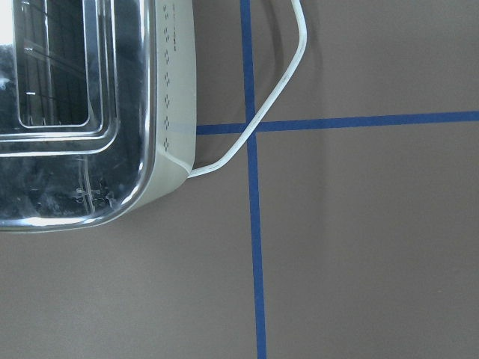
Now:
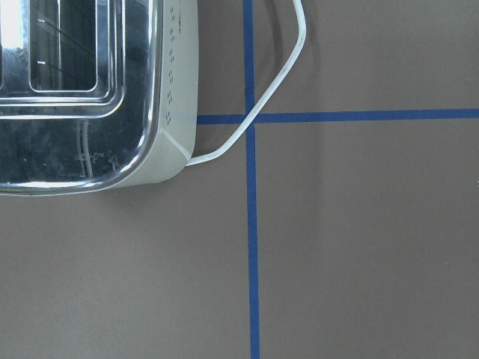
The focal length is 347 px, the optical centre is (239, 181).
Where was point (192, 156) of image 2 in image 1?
[193, 168]
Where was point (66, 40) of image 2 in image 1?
[56, 63]
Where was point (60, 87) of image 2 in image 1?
[52, 116]
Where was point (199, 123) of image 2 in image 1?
[199, 134]
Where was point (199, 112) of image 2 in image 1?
[198, 123]
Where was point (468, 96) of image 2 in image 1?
[476, 98]
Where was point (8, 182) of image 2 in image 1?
[2, 222]
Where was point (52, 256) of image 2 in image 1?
[55, 272]
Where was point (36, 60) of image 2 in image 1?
[25, 92]
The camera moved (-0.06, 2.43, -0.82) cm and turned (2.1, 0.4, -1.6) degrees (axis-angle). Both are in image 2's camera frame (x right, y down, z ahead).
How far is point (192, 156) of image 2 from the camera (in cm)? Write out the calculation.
Match in image 1: (193, 168)
Lens distortion: small
With the camera's turn undone = (193, 168) rotated by (-2.1, -0.4, 1.6) degrees = (191, 179)
Shift in y = 179 - 156 = 23 px
Pixels from centre = 179 - 181 = -2 px
Depth = (focal length * move down - pixels from centre * move ahead) / shift = (347 * 2.43 - (-2) * (-0.82)) / 23 = (843.21 - 1.64) / 23 = 841.57 / 23 = 36.6 cm
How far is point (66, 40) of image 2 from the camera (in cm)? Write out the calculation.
Match in image 1: (56, 63)
Lens distortion: small
With the camera's turn undone = (56, 63) rotated by (-2.1, -0.4, 1.6) degrees = (58, 72)
Shift in y = 72 - 40 = 32 px
Pixels from centre = 72 - 181 = -109 px
Depth = (focal length * move down - pixels from centre * move ahead) / shift = (347 * 2.43 - (-109) * (-0.82)) / 32 = (843.21 - 89.38) / 32 = 753.83 / 32 = 23.6 cm
